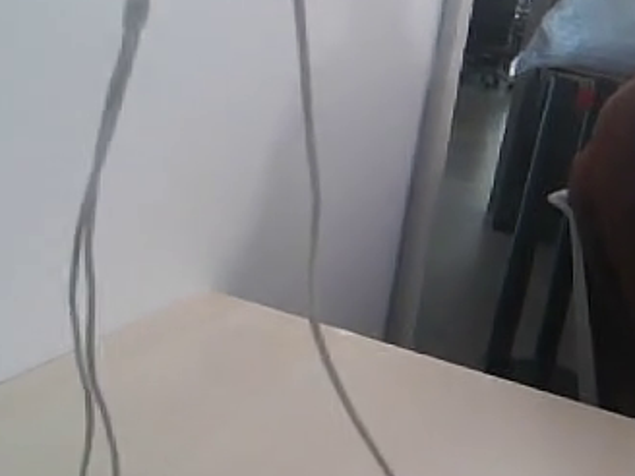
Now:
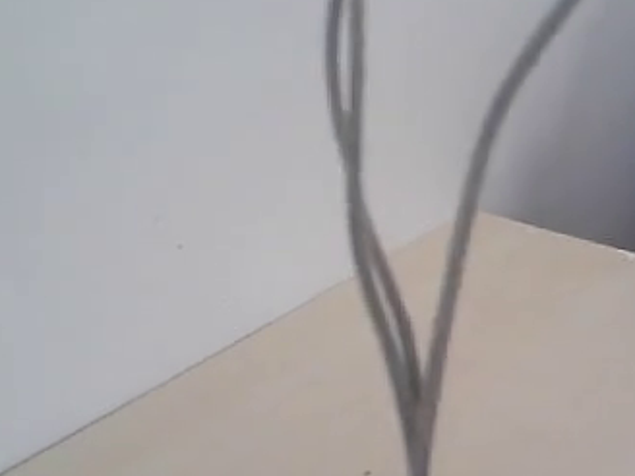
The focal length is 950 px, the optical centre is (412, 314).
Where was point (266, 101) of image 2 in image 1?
[23, 180]
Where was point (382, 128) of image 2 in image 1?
[128, 212]
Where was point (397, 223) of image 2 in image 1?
[139, 295]
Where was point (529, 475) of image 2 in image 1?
out of view
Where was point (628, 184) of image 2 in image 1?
[354, 280]
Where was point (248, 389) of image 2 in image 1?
out of view
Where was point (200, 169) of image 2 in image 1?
out of view
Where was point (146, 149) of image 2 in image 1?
out of view
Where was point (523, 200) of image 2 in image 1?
[257, 285]
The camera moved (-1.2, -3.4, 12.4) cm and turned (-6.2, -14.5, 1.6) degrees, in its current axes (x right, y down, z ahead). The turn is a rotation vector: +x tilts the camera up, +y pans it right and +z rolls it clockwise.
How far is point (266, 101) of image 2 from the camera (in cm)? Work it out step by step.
In image 1: (23, 180)
Lens distortion: small
Without the rotation = (23, 180) rotated by (6.2, 14.5, -1.6) degrees = (273, 93)
Parallax in y = 93 - 101 = -8 px, too small to triangulate
Estimated depth ≈ 53.9 cm
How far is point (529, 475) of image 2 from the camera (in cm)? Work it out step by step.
In image 1: out of view, so can't triangulate
Estimated depth ≈ 47.7 cm
